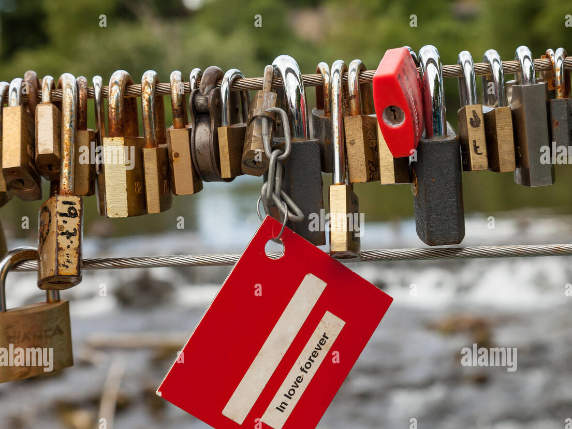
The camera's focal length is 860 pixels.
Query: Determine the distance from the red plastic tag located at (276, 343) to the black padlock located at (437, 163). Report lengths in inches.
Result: 4 in
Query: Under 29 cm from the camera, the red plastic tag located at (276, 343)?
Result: no
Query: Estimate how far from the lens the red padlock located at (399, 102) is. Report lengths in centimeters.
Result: 35 cm
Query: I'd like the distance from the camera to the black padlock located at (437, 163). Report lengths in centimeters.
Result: 38 cm
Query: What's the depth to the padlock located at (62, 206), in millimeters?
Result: 393 mm
